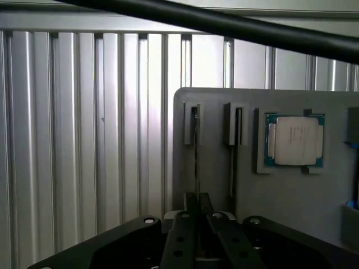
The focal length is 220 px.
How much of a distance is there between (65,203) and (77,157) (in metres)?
0.045

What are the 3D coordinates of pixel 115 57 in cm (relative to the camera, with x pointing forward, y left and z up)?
(20.3, 5.9, 7.3)

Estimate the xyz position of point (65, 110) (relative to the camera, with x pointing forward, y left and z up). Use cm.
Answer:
(20.2, 10.5, 2.4)

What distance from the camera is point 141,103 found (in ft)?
0.674

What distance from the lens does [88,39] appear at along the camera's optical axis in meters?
0.201

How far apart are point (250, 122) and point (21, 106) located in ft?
0.686

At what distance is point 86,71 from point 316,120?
210 mm

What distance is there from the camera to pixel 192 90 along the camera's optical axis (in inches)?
7.82

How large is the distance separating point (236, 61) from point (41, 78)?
0.180 m

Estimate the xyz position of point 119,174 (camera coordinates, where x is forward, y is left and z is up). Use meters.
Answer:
(0.207, 0.056, -0.035)

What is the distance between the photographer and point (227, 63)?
20.7 cm

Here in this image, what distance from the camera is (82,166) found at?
0.206m

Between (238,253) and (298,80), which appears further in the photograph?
(298,80)

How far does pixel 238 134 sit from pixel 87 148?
137 millimetres

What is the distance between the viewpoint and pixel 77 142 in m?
0.205

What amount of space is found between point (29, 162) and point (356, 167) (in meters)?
0.306

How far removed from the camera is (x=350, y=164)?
20.6cm

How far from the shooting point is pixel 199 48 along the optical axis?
0.205 metres

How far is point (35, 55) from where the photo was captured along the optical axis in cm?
19.9

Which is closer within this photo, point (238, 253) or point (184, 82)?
point (238, 253)

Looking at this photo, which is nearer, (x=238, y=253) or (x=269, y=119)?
(x=238, y=253)
